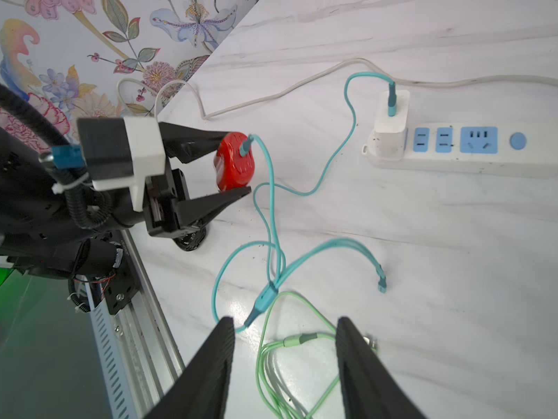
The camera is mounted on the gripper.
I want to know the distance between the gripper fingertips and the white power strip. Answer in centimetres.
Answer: 30.6 cm
